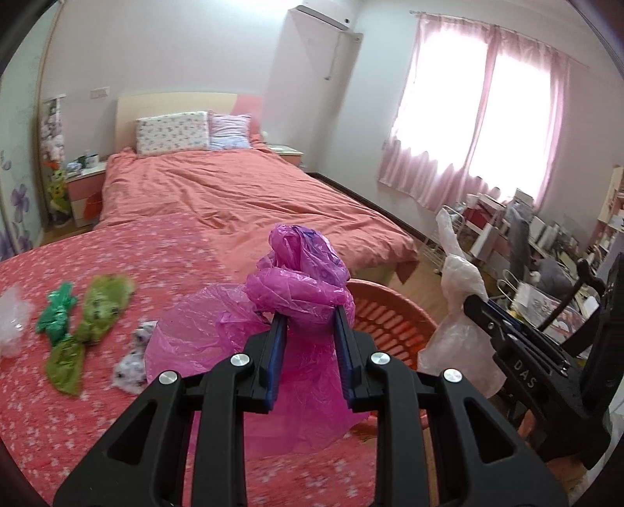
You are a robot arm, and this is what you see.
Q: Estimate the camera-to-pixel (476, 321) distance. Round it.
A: 15cm, roughly.
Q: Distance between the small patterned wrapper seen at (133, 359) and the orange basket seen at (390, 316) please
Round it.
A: Just about 43cm.
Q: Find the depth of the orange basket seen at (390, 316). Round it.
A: It's roughly 44cm from the lens.
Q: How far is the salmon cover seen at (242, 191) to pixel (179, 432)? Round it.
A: Approximately 137cm.
